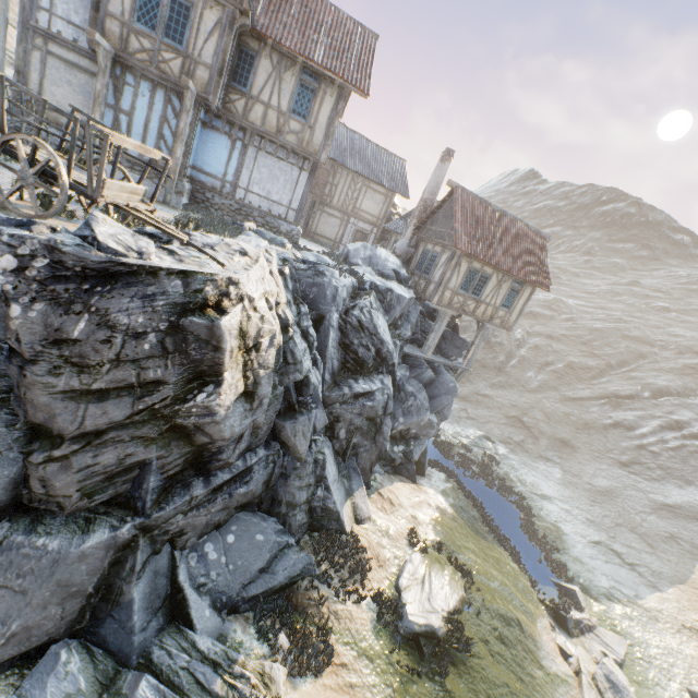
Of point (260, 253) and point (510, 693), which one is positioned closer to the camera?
point (260, 253)

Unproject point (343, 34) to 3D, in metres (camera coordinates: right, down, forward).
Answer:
(-0.26, -13.43, 14.90)

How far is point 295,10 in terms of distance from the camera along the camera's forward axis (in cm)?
1404

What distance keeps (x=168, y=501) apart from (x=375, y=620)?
718 cm

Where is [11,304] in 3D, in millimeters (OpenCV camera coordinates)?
(-4163, -545, 4305)

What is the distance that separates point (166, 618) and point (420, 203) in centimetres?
2143

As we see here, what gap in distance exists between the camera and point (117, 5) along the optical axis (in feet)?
36.9

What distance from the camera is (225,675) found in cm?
688

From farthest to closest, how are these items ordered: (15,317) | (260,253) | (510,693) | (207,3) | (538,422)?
(538,422), (207,3), (510,693), (260,253), (15,317)

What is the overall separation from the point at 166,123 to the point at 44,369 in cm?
1222

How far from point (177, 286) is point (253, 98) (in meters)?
12.6

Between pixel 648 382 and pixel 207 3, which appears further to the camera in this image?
pixel 648 382

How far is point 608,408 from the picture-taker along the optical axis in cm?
3384

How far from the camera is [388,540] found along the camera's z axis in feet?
41.9

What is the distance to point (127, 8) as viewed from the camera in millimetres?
11312

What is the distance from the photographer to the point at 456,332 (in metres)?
24.8

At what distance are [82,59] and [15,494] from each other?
16146 mm

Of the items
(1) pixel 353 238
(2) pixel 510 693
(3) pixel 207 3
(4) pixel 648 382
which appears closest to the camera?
(2) pixel 510 693

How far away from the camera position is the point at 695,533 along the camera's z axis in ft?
73.4

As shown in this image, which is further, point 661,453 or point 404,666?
point 661,453

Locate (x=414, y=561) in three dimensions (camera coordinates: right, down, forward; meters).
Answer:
(2.35, 7.55, 12.42)

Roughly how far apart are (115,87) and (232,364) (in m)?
12.4

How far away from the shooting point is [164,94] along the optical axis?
12539 mm
